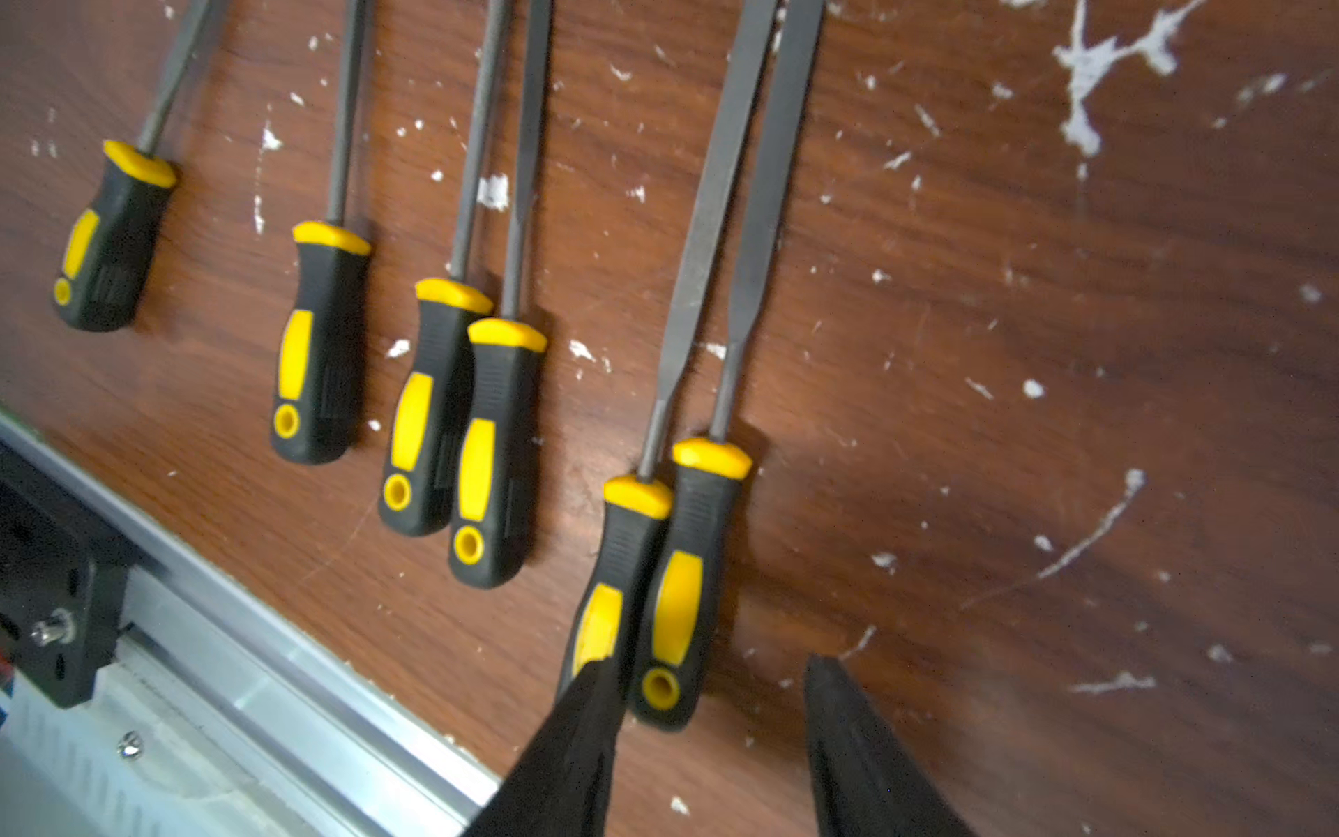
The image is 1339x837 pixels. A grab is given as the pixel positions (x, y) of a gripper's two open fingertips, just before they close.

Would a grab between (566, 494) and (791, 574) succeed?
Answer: Yes

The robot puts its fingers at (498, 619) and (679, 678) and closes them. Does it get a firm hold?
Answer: No

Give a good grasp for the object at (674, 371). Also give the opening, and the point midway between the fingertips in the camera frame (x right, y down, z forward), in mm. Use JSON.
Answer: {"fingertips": [[577, 476], [787, 557]], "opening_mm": 54, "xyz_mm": [0, 21, 111]}

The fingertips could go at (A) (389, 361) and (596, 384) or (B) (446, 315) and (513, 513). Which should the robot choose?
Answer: A

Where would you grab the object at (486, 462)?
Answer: [[393, 389], [578, 407]]

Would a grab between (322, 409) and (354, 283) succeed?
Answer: No

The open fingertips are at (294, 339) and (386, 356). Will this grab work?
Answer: Yes

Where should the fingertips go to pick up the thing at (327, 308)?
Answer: [[272, 330], [412, 352]]

